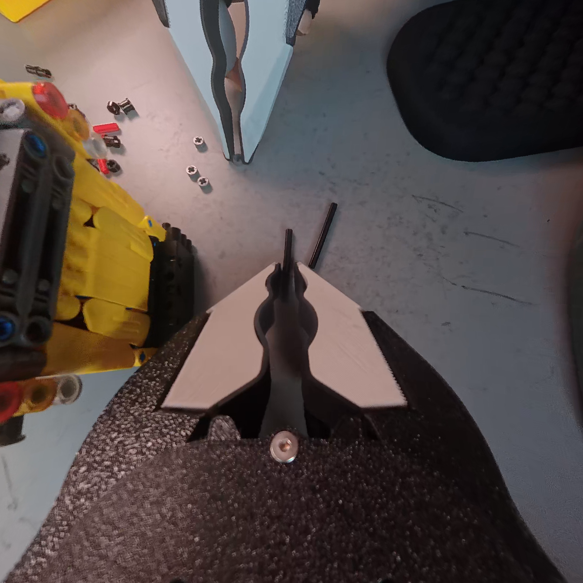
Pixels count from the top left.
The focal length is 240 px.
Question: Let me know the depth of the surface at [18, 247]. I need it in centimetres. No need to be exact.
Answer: Depth: 6cm.

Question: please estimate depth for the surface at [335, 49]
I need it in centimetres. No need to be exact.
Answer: Looks like 19cm.

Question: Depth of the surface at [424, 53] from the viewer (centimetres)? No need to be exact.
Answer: Close to 17cm.

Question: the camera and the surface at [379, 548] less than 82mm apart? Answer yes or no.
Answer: Yes.

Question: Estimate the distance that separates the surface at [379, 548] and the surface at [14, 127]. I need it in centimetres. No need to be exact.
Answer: Around 12cm, point to point.

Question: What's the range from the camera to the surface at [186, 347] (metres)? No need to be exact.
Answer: Close to 0.08m.

